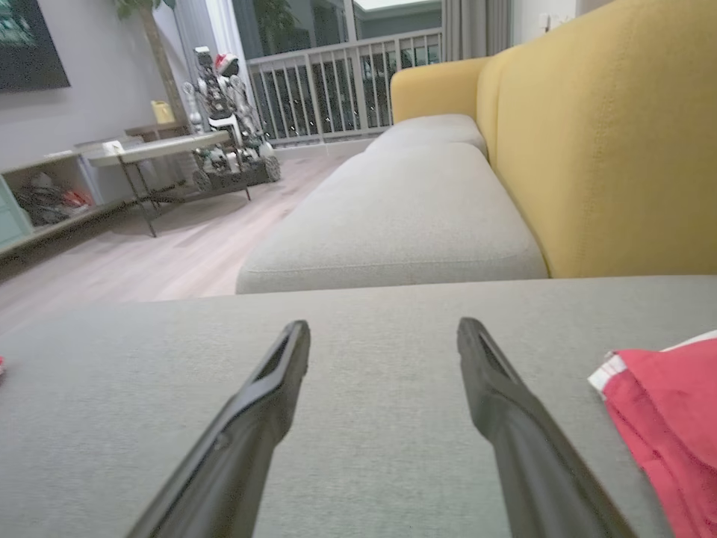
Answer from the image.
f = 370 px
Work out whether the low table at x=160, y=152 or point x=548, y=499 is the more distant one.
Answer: the low table at x=160, y=152
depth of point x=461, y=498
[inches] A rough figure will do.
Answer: 8 in
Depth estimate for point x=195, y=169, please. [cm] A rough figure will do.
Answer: 314 cm
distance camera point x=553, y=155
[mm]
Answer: 600 mm
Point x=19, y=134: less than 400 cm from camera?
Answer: yep
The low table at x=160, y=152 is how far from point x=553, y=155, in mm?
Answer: 2122 mm
